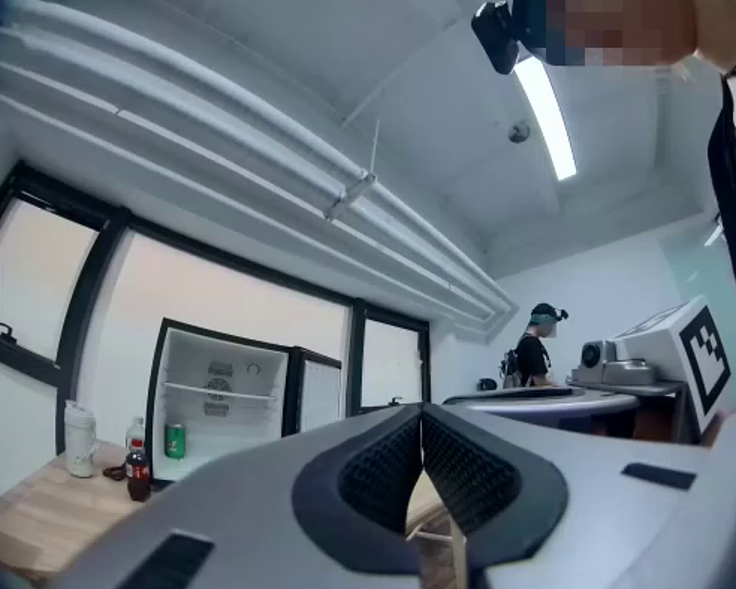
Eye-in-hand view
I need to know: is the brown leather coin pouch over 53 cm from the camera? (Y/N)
I can't find the brown leather coin pouch in this picture.

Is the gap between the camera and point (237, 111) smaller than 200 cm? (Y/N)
Y

